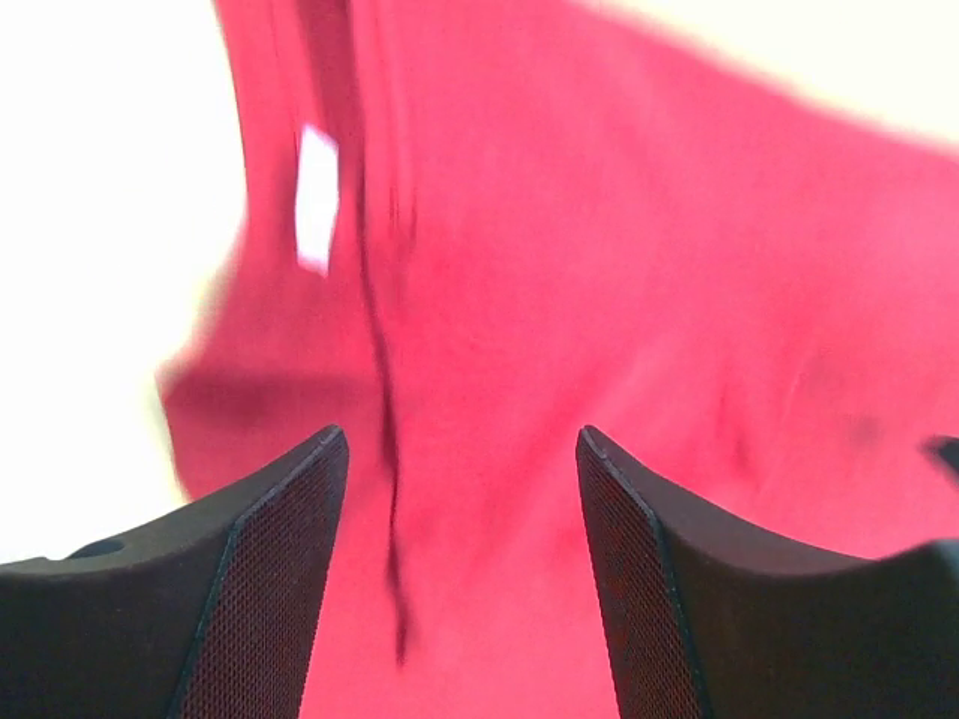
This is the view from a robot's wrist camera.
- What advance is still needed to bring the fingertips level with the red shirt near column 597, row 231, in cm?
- Looks like 11.3cm.
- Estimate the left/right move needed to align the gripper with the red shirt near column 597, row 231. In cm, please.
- About 5.3cm right, I think.
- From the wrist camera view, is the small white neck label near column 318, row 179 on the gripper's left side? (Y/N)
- Y
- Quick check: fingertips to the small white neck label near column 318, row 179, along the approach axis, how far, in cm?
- 9.1cm along the approach axis.
